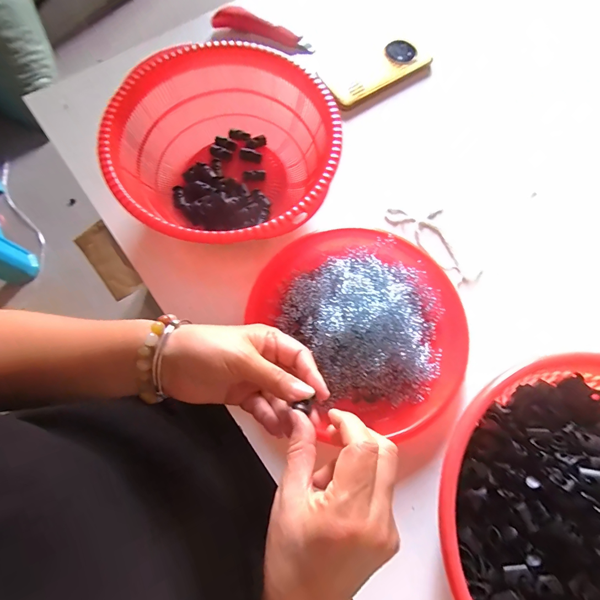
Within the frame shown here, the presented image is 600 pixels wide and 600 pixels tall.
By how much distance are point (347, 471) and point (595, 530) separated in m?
0.221

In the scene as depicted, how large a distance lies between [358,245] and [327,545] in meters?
0.281

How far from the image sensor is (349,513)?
0.595 ft

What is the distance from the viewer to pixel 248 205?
393mm

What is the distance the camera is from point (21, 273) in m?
0.820

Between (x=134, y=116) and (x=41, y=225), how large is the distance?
0.867 meters

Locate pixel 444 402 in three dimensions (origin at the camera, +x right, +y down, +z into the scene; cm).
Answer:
(14.3, 10.2, 33.3)

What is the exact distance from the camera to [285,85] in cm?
37.5

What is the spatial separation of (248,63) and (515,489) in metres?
0.487

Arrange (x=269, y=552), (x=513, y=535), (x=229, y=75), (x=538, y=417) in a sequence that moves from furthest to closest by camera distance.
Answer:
(x=229, y=75) > (x=538, y=417) > (x=513, y=535) > (x=269, y=552)

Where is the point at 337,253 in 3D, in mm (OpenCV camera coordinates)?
(42, -53, 383)

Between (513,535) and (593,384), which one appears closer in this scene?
(513,535)

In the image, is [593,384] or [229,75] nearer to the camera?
[593,384]

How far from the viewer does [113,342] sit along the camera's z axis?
250mm

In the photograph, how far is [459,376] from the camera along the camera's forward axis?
13.40 inches

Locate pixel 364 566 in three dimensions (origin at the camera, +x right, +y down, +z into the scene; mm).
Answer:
(36, 150, 189)

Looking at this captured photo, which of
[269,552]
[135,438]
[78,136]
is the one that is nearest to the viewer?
[269,552]

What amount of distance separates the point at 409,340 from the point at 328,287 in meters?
0.098

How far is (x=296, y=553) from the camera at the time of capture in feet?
0.621

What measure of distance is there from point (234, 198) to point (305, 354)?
0.214m

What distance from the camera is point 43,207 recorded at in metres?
0.945

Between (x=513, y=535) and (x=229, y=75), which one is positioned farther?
(x=229, y=75)

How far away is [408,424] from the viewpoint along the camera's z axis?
328mm
